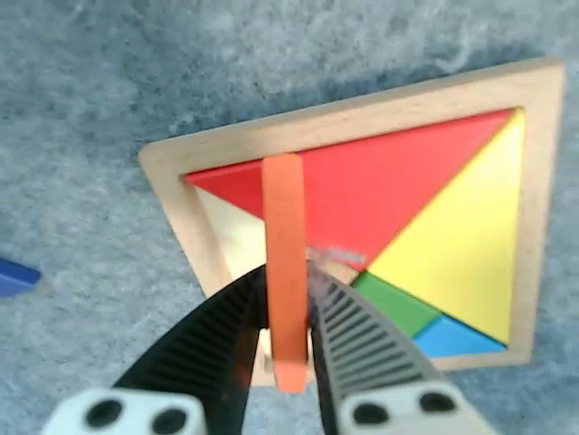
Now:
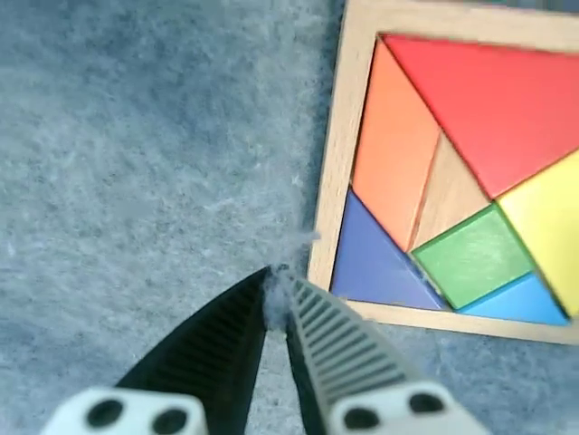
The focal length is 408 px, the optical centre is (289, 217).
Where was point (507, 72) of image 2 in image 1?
[311, 171]
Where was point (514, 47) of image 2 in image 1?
[304, 150]
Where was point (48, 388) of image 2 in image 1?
out of view
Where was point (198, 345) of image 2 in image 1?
on the gripper
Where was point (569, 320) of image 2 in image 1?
[504, 346]
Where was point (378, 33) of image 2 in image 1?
[180, 176]
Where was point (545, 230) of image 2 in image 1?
[430, 281]
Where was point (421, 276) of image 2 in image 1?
hidden
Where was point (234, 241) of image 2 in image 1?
hidden
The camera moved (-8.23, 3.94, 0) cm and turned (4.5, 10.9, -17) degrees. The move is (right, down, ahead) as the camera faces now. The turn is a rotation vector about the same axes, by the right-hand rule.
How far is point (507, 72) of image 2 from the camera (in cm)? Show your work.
Same point in image 1: (311, 171)
Lens distortion: small
Corrected for the turn = (311, 171) rotated by (-4.5, -10.9, 17) degrees = (242, 200)
Shift in x = 242 - 507 = -265 px
Pixels from centre = 242 - 289 = -47 px
Depth = (focal length × move right - pixels from centre × move ahead) / shift = (408 × (-8.23) - (-47) × 0) / (-265) = (-3357.84 - 0) / (-265) = -3357.84 / (-265) = 12.7 cm
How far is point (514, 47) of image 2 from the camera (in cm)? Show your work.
Same point in image 1: (304, 150)
Lens distortion: small
Corrected for the turn = (304, 150) rotated by (-4.5, -10.9, 17) degrees = (242, 178)
Shift in x = 242 - 514 = -272 px
Pixels from centre = 242 - 289 = -47 px
Depth = (focal length × move right - pixels from centre × move ahead) / shift = (408 × (-8.23) - (-47) × 0) / (-272) = (-3357.84 - 0) / (-272) = -3357.84 / (-272) = 12.3 cm
